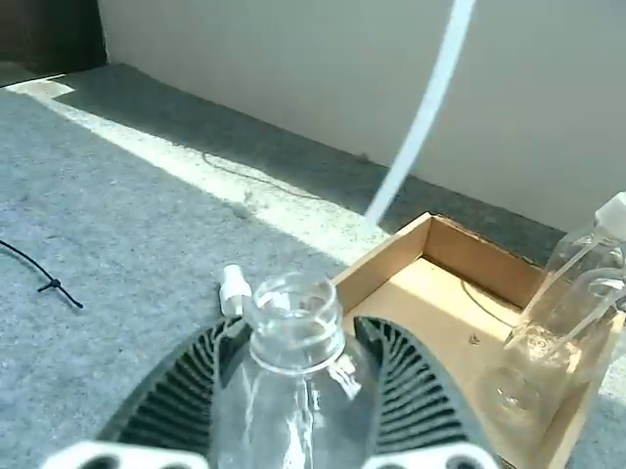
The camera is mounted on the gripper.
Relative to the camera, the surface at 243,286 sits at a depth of 0.307 metres.
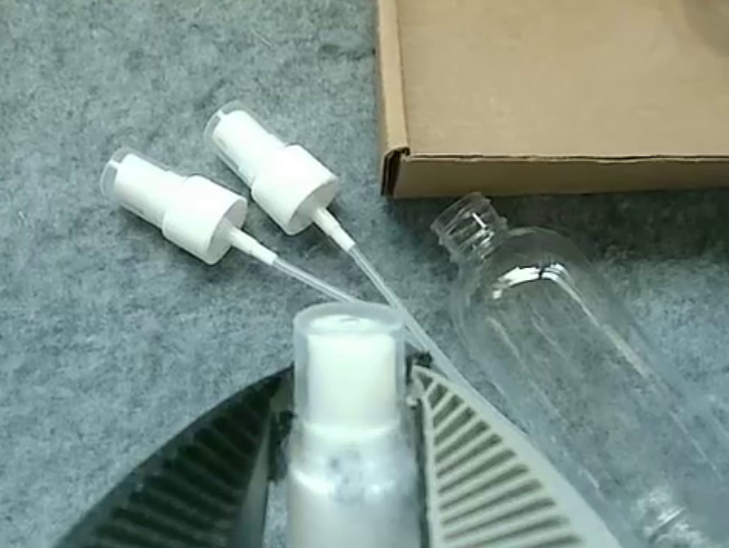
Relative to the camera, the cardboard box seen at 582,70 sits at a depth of 0.230 metres.
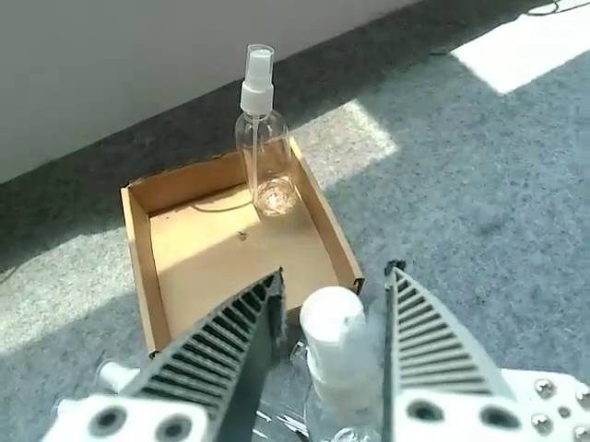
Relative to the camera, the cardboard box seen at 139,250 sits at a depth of 0.325 metres.
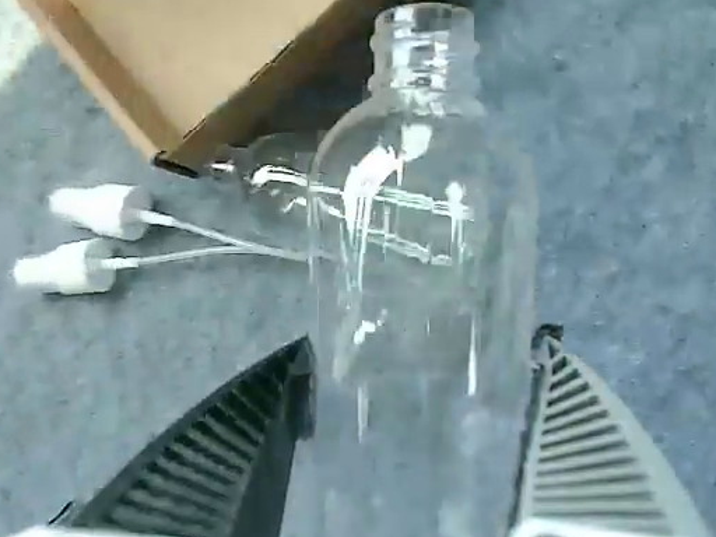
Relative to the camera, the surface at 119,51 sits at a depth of 0.275 metres.
